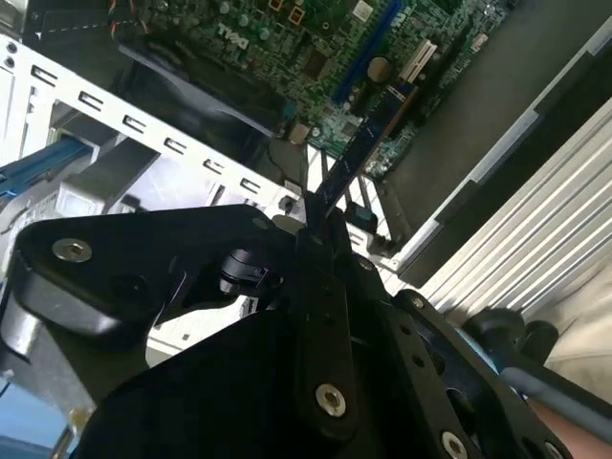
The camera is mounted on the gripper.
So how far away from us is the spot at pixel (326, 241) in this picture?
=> 12.3 cm
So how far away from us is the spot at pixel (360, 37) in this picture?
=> 31.0 cm
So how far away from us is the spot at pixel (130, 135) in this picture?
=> 19.3 cm
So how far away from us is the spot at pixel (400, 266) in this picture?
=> 24.2 cm
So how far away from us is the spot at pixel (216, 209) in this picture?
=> 10.7 cm
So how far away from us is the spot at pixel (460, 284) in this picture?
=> 46.5 cm
